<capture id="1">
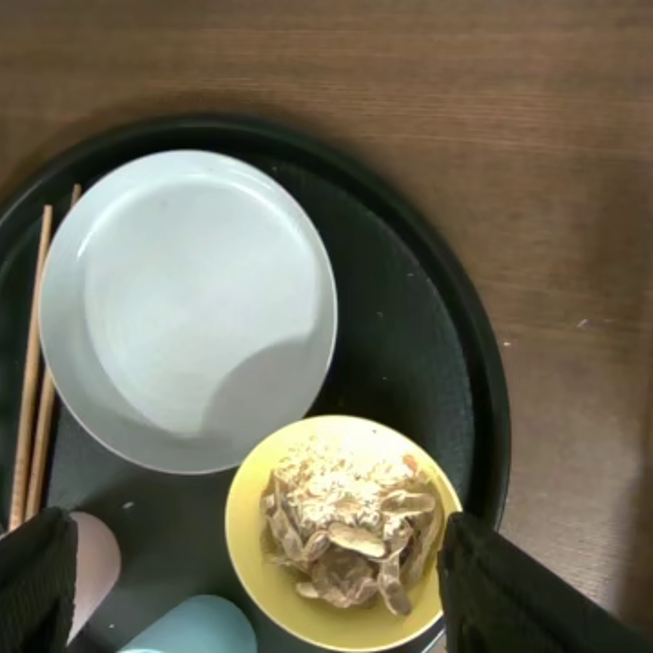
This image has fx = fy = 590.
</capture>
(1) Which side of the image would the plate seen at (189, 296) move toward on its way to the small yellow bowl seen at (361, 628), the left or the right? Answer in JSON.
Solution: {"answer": "right"}
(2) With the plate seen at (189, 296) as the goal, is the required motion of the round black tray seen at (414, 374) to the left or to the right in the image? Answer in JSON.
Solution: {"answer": "left"}
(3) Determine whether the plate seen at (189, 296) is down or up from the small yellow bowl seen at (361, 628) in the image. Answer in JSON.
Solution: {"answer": "up"}
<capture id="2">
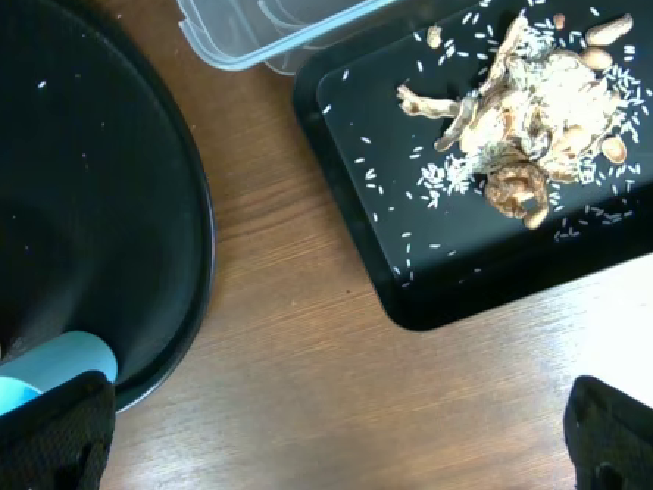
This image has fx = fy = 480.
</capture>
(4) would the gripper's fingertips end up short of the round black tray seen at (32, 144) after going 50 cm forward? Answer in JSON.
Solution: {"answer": false}
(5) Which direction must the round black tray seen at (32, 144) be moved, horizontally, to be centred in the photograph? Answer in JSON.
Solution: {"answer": "right"}
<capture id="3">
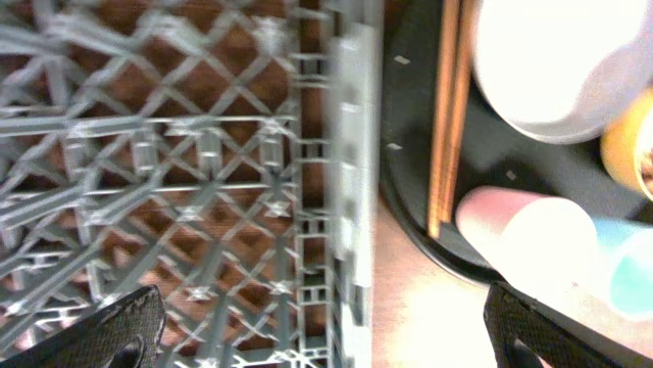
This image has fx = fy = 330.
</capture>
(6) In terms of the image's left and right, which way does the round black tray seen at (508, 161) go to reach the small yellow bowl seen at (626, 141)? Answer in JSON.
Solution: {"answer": "right"}
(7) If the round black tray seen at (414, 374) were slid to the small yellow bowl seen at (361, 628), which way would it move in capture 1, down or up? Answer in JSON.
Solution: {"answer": "down"}
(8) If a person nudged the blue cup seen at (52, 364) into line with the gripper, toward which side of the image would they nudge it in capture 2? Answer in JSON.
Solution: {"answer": "right"}
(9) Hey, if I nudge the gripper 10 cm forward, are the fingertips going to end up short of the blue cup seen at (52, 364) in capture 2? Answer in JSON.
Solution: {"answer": true}
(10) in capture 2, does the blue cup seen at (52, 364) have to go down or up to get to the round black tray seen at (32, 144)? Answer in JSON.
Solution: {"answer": "up"}
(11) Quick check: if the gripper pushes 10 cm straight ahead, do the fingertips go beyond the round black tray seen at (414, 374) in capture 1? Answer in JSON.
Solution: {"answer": false}
